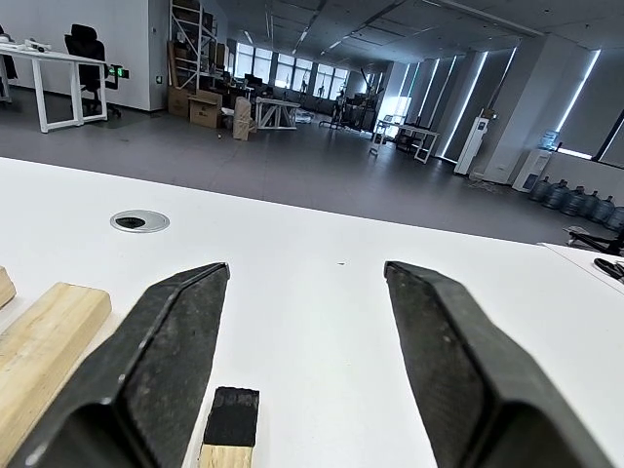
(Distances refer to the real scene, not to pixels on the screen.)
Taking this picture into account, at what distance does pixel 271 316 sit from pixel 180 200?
0.249 meters

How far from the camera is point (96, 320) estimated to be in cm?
19.0

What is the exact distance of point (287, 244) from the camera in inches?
14.12

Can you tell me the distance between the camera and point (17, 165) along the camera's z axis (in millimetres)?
385

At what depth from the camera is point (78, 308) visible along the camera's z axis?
18.4cm

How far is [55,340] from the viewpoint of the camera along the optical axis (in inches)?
6.31

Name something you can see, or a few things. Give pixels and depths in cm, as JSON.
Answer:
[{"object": "short crossbar", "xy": [231, 419], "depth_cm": 15.4}]

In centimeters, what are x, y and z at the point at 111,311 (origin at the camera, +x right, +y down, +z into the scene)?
(-14.1, 4.2, 21.2)

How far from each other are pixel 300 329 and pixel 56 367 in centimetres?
15.0

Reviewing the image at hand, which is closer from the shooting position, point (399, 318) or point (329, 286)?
point (399, 318)

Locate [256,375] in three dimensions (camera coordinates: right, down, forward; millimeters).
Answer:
(-33, 79, 191)

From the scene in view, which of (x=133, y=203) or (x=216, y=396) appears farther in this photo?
(x=133, y=203)

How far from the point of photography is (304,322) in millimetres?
245

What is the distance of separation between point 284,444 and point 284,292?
0.134 metres

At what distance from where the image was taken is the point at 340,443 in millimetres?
166

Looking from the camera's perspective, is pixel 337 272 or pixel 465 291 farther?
pixel 337 272

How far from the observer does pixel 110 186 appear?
39.2 cm

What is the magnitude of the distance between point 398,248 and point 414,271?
13.88 inches
